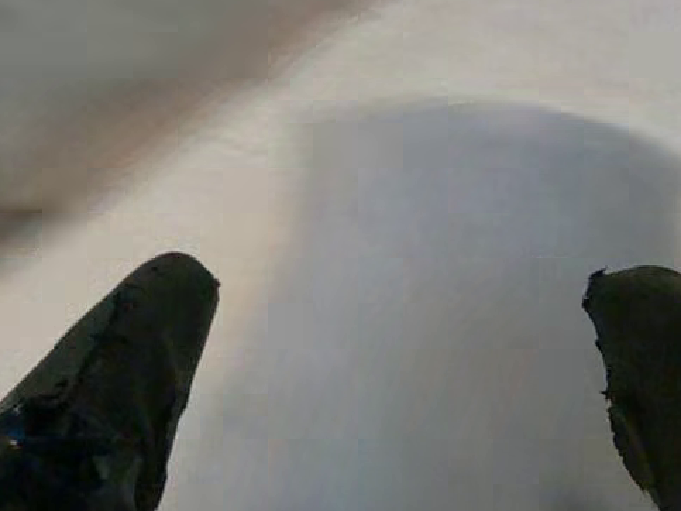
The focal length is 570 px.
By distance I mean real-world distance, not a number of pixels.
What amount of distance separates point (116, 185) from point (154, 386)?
1.736 ft

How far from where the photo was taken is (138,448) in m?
0.072

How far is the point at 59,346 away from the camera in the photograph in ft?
0.230

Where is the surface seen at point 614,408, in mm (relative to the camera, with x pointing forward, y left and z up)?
(92, -44, -25)

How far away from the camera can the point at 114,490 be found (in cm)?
6.8

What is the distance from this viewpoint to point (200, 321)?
9.8 cm

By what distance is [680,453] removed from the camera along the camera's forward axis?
0.250 feet

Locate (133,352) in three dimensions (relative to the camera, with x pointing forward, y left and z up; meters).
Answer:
(0.075, 0.027, -0.012)

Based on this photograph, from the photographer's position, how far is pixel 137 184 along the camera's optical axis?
0.557 meters

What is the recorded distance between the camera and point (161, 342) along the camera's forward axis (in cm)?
8.2

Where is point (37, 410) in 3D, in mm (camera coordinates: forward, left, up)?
(62, 32, -16)

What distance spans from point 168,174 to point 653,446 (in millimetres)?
537

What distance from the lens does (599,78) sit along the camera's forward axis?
2.019ft

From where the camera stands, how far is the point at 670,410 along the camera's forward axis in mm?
77
